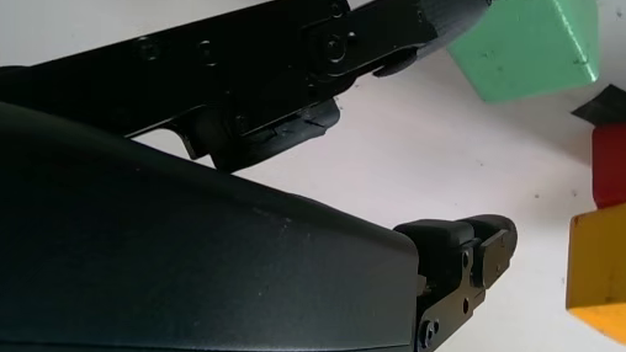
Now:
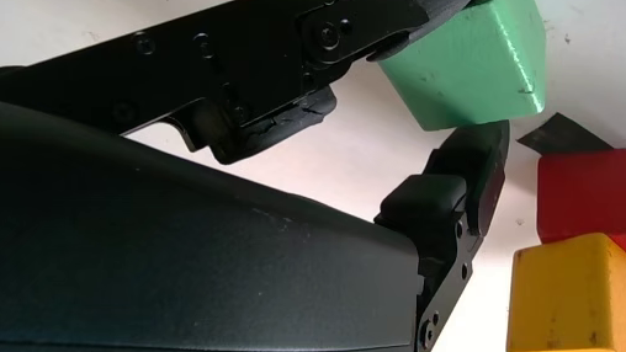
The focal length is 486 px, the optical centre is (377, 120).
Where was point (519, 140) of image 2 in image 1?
[573, 113]
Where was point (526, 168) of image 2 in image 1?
[580, 138]
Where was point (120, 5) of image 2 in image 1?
[201, 2]
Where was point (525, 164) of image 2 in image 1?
[579, 135]
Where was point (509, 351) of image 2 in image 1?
[569, 307]
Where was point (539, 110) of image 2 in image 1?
[593, 79]
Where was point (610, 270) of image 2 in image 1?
out of view
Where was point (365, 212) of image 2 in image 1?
[424, 187]
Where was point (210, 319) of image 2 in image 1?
on the gripper
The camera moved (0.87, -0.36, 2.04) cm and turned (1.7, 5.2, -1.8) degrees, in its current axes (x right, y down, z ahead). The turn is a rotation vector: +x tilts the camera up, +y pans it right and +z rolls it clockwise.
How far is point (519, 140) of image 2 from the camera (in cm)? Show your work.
In image 1: (573, 113)
Lens distortion: small
Without the rotation = (573, 113) rotated by (-1.7, -5.2, 1.8) degrees = (523, 133)
Disparity in y = 133 - 140 = -7 px, too small to triangulate
Estimated depth ~ 25.2 cm
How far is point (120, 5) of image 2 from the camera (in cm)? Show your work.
In image 1: (201, 2)
Lens distortion: small
Without the rotation = (201, 2) rotated by (-1.7, -5.2, 1.8) degrees = (154, 7)
Disparity in x = 154 - 120 = 34 px
Pixels from centre = 154 - 377 = -223 px
Depth = (focal length * move right - pixels from centre * move ahead) / disparity = (486 * 0.87 - (-223) * 2.04) / 34 = (422.82 - (-454.92)) / 34 = 877.74 / 34 = 25.8 cm
